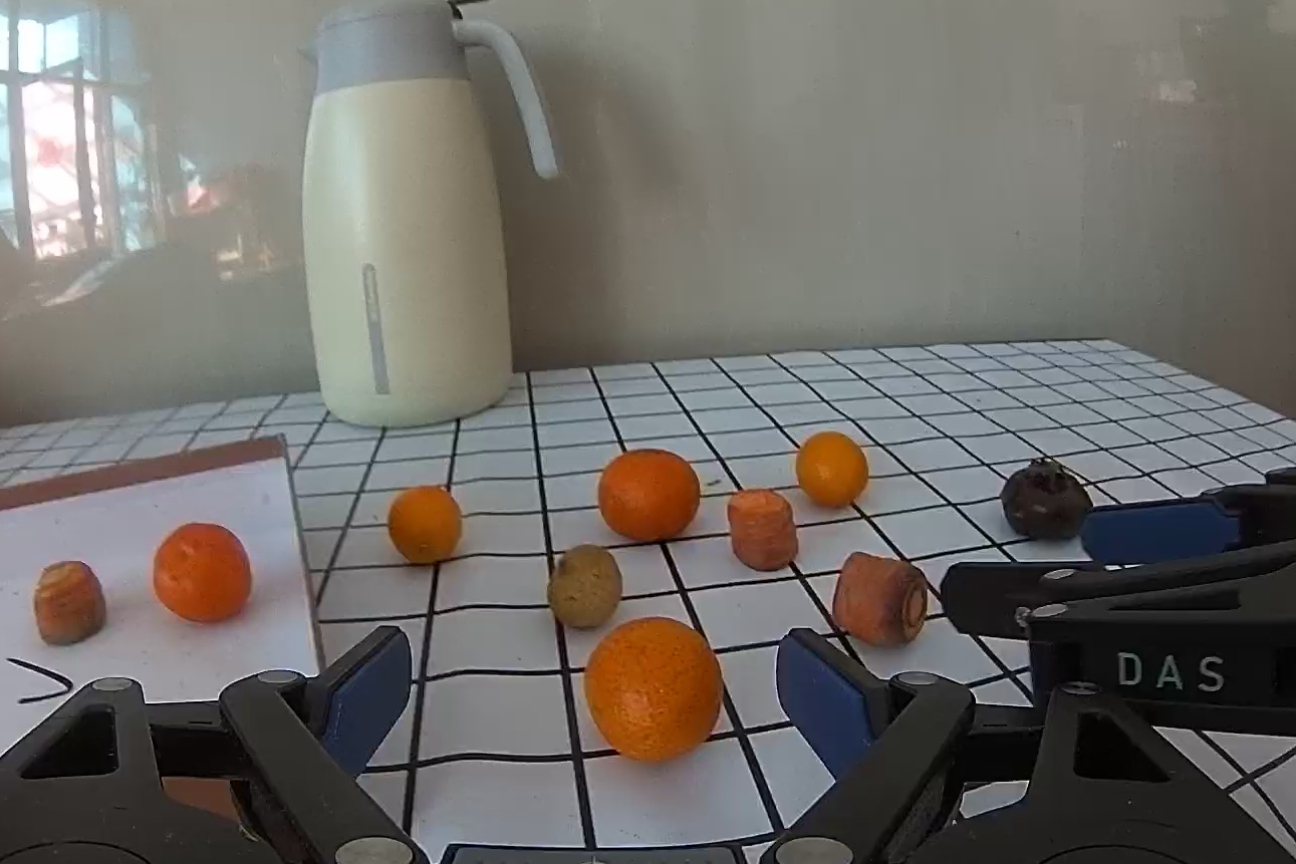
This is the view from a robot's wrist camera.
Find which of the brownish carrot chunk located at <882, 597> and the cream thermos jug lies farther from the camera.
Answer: the cream thermos jug
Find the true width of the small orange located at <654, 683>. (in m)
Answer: 0.036m
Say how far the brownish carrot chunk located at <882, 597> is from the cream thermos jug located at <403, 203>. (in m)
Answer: 0.344m
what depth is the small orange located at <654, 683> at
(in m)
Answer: 0.185m
